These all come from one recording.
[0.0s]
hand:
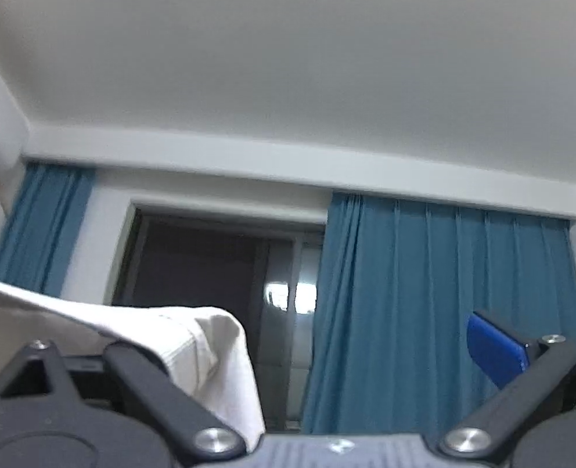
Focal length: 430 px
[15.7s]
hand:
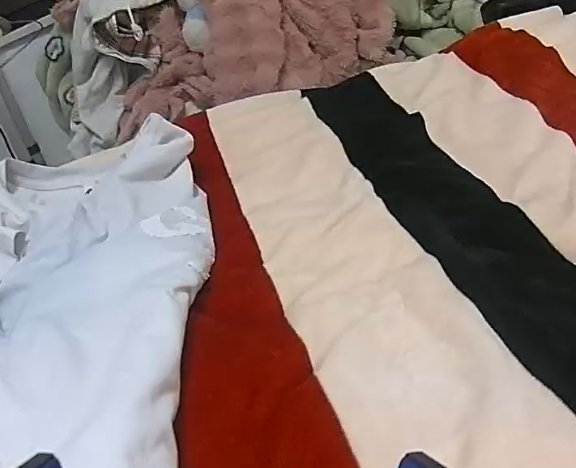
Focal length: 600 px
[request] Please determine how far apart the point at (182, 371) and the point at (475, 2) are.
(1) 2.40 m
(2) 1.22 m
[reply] 2
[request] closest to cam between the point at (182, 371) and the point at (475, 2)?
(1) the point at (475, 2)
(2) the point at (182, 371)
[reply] 2
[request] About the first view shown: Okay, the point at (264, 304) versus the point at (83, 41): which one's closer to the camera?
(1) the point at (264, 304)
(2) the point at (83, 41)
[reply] 2
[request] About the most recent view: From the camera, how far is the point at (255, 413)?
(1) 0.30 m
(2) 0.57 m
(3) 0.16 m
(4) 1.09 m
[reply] 1
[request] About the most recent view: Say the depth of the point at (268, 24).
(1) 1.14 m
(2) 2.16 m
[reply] 1
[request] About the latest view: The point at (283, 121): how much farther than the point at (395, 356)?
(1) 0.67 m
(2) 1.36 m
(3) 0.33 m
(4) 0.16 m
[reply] 3
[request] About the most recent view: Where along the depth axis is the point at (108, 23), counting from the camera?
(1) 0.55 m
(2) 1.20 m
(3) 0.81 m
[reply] 2
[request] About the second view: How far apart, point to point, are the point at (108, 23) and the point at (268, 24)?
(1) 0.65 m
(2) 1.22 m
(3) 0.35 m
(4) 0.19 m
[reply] 3
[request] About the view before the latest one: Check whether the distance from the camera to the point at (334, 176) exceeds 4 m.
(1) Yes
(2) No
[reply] 2
